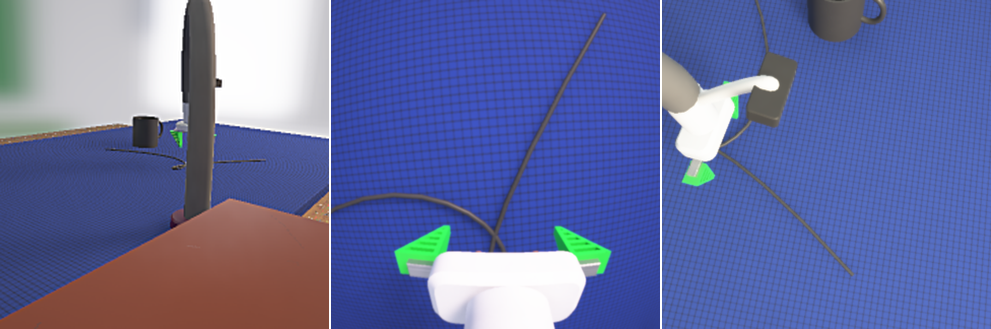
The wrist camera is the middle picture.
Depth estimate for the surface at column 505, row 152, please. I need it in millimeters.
218
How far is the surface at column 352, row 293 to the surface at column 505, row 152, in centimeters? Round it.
29
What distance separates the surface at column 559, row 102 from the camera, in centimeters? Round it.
21
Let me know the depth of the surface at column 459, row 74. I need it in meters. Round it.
0.20
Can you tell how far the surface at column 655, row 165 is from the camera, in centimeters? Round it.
23
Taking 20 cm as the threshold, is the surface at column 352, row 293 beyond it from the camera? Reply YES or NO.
YES.
